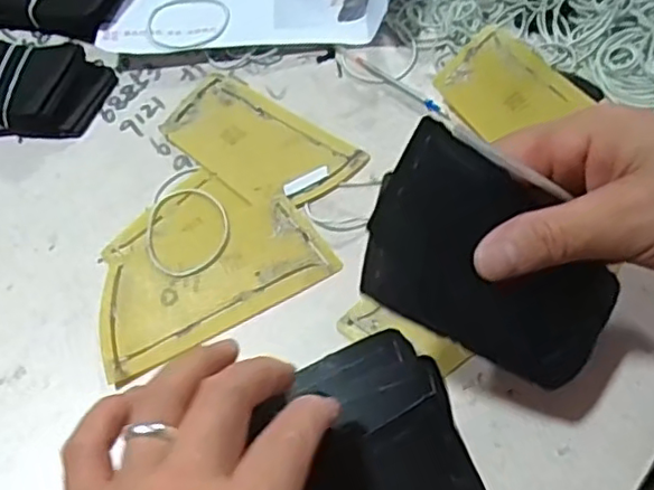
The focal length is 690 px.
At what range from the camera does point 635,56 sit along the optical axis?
0.394 metres

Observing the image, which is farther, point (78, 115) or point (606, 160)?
point (78, 115)

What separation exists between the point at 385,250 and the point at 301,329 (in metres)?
0.084

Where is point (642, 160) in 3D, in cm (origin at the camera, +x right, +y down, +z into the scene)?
(11.3, -3.0, 24.6)

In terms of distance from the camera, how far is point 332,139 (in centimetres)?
39.3

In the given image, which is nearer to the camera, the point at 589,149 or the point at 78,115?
the point at 589,149

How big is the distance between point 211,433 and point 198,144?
0.687ft

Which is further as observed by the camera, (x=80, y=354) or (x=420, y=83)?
(x=420, y=83)

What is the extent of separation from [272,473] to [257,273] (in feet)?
0.474

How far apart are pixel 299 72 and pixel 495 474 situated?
25.8cm

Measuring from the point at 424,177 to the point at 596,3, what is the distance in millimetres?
217

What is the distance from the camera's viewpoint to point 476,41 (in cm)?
40.3

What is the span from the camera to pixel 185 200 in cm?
38.0

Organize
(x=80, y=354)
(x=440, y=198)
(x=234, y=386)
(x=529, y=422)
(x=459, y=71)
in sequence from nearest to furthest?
1. (x=234, y=386)
2. (x=440, y=198)
3. (x=529, y=422)
4. (x=80, y=354)
5. (x=459, y=71)

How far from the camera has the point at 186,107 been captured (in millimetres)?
414

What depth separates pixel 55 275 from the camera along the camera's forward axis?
367 millimetres

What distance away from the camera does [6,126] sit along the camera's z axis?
40.8 centimetres

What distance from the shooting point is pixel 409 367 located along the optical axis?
1.037 ft

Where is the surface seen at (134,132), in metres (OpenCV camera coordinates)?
(-0.116, -0.068, 0.412)

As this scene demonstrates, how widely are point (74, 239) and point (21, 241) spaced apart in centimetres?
3.0

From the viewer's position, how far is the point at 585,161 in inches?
10.23

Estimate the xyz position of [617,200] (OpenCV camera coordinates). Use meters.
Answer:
(0.105, -0.016, 0.248)

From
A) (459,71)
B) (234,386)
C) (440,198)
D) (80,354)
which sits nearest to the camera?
(234,386)
